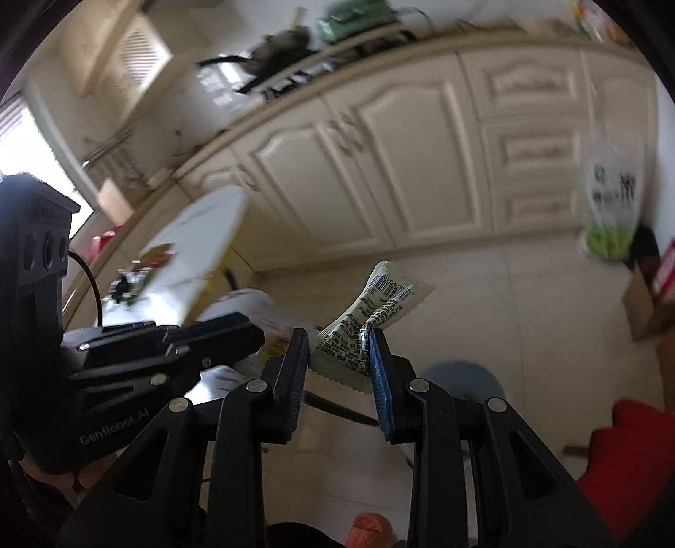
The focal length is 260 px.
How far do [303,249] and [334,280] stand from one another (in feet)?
0.621

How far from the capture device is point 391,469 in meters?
0.540

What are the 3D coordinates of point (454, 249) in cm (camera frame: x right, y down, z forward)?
(45.5, -8.9, 92.1)

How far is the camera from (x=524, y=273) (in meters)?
0.731

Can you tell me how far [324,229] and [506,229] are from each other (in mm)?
674

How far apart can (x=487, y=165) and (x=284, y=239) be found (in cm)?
82.0

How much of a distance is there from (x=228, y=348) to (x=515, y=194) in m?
0.856

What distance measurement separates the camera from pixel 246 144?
0.748 metres

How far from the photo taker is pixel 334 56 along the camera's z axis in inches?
22.01

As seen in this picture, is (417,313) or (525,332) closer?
(525,332)

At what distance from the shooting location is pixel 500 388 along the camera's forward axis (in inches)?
15.87

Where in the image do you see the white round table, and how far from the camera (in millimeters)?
[198, 249], 292 millimeters

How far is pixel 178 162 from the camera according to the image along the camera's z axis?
123.7 centimetres

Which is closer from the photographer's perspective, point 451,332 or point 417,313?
point 451,332

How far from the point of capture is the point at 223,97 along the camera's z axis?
1.061 metres

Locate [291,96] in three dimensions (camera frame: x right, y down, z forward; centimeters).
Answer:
(-12.1, -48.5, 59.2)

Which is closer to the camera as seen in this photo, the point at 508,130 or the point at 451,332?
the point at 508,130

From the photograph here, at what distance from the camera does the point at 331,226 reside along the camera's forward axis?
3.146 feet
